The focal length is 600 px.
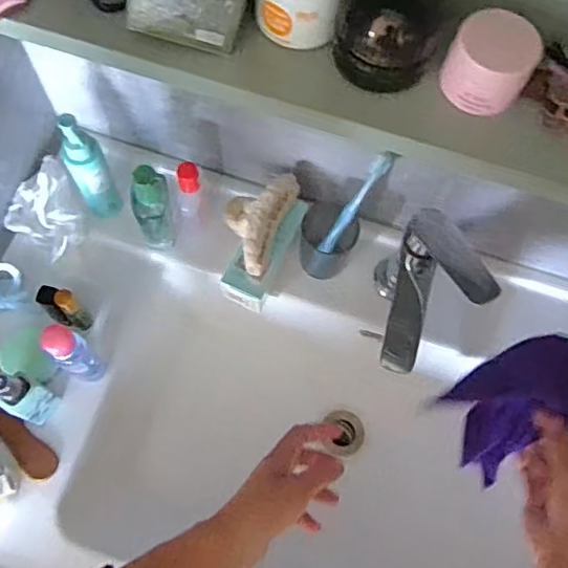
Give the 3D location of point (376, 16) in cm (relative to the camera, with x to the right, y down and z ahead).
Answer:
(5.4, -15.5, 34.6)

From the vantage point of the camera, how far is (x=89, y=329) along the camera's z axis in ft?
2.177

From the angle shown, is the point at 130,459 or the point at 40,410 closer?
the point at 40,410

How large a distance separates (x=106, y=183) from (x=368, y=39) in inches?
15.74

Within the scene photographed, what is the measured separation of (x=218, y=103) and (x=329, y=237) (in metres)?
0.182

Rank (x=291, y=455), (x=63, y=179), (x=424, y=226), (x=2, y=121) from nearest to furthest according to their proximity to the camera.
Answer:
(x=291, y=455) < (x=424, y=226) < (x=2, y=121) < (x=63, y=179)

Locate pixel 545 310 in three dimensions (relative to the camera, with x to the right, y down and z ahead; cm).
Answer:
(29.1, 3.0, 66.4)

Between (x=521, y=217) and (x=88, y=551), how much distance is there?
1.828 ft

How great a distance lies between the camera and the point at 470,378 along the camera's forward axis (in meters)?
0.587

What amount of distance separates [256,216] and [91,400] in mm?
265

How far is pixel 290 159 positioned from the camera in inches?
26.32

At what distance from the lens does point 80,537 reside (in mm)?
616

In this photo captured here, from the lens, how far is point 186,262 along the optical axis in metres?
0.719

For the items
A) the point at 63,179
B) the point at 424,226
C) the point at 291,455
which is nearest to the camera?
the point at 291,455

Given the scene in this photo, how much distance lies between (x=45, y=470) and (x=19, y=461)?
27 mm

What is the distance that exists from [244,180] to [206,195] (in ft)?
0.162

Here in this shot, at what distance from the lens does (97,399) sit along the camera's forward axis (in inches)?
25.30

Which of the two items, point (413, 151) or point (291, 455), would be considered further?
point (413, 151)

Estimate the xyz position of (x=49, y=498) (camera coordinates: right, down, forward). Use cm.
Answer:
(-23.7, 21.7, 60.4)

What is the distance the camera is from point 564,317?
65.0 centimetres

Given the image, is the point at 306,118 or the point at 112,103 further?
the point at 112,103

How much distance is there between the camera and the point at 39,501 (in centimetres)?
60.1

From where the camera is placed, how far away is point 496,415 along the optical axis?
0.549 meters
